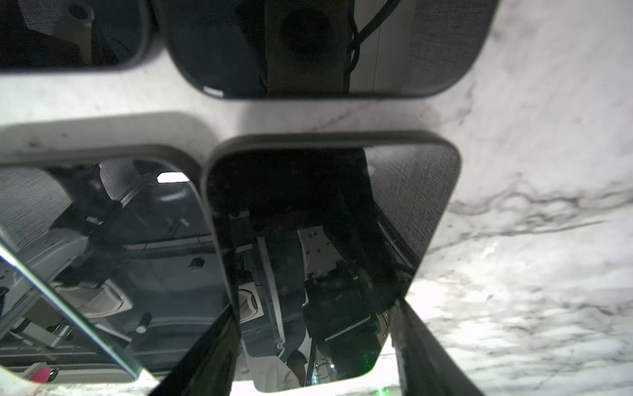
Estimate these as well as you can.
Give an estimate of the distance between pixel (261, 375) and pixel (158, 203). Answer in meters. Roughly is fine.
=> 0.11 meters.
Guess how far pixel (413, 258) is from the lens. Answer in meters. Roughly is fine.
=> 0.09 meters.
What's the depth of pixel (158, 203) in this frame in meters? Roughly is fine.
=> 0.07 meters.
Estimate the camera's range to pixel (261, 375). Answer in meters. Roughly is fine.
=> 0.12 meters.
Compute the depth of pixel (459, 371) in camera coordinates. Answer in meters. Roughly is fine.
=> 0.06 meters.
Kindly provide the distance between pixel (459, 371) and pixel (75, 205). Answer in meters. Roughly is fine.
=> 0.12 meters.
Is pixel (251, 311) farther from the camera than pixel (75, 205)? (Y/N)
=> Y.
